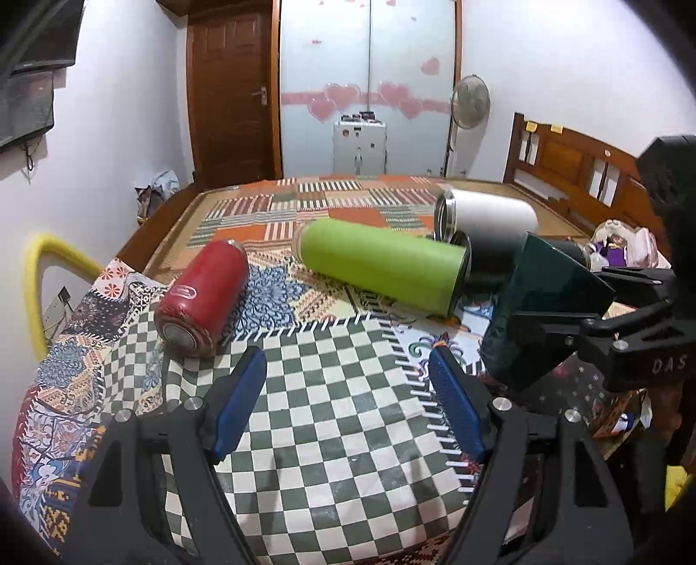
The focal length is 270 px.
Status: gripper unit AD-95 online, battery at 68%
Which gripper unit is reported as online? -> Unit AD-95
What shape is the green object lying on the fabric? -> It is a long cylinder.
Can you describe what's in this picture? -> A gripper's dark jaws reach over patterned fabric where red, green and white cylindrical objects lie, in a room with a wooden door, a fan and pale doors decorated with hearts.
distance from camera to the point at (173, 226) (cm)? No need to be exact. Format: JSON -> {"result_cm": 83}
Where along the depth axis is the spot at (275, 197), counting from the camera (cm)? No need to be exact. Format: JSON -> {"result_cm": 104}
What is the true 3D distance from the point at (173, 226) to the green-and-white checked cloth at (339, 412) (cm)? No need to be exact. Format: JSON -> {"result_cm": 98}
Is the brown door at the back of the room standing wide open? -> No, the brown door is closed.
